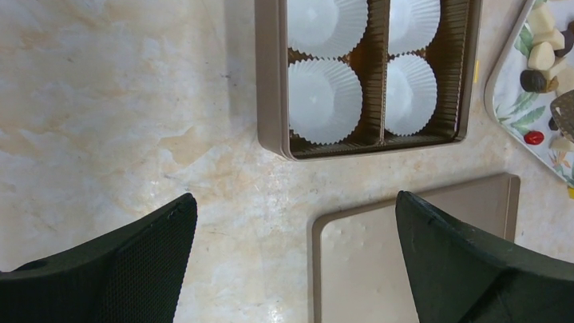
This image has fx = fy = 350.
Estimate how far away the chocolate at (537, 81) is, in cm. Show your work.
True span ≈ 3.3 cm
Endpoints: (520, 81), (547, 81)
Apparent span = 547 − 520 = 27 px
Depth = focal length × true span ÷ apparent span = 350 × 3.3 ÷ 27 = 42.8 cm
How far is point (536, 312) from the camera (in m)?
0.062
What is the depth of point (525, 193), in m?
0.510
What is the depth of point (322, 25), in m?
0.308
